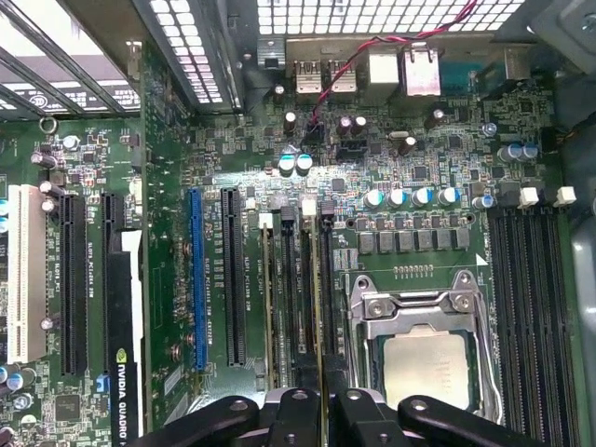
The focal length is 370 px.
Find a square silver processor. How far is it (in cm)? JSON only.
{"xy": [427, 368], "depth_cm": 18.8}
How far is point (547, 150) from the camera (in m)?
0.207
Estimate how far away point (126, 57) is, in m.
0.139
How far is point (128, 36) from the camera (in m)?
0.128
